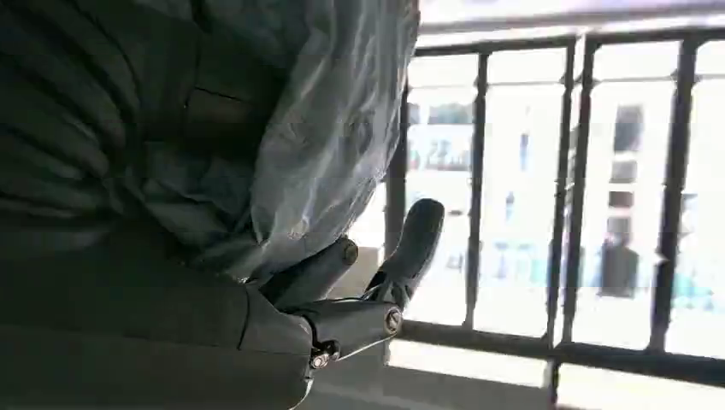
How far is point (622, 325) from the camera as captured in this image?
93.32 inches

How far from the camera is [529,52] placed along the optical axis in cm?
241.1

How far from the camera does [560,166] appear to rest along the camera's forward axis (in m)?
2.42

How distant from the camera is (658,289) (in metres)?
2.29

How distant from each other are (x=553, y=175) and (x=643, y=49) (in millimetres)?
887

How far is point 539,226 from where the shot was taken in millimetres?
2503

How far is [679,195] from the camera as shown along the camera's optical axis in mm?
2203

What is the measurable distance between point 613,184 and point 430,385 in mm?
1809

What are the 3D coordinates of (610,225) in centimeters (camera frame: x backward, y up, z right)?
(-235.3, -11.8, 158.9)

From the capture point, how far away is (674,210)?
221.8cm

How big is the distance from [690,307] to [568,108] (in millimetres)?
1420

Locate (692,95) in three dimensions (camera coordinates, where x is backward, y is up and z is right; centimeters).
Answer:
(-213.6, 65.6, 192.2)

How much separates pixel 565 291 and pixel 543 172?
0.81 meters

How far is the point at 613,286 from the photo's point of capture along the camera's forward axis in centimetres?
237.4
